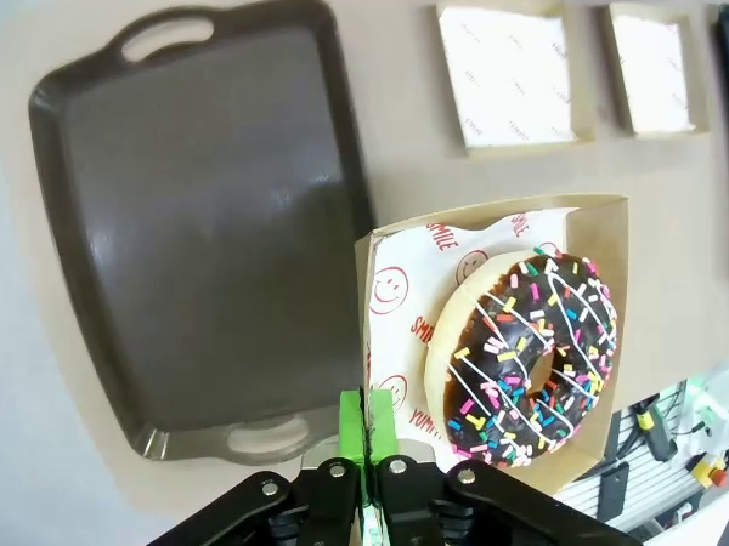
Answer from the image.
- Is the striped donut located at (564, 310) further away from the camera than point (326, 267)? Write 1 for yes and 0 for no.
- 0
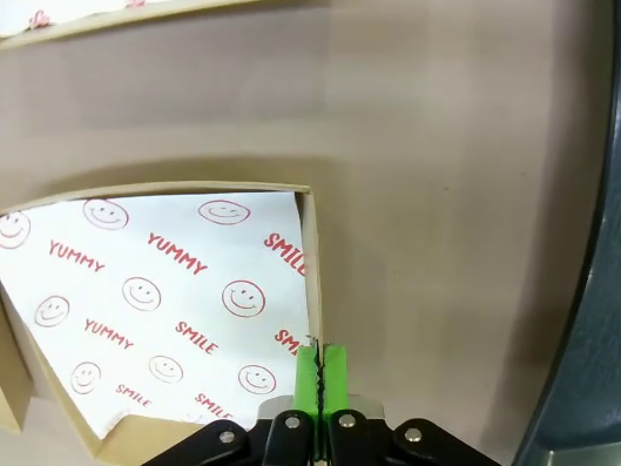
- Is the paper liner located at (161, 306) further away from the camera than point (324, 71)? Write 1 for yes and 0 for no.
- 1
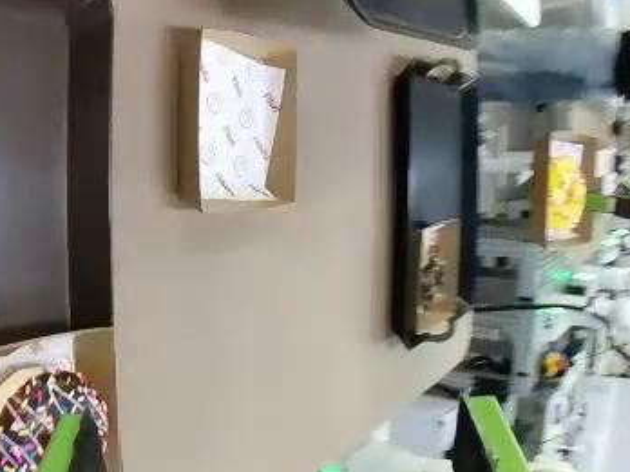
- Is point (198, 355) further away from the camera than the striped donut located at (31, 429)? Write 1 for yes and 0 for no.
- 1
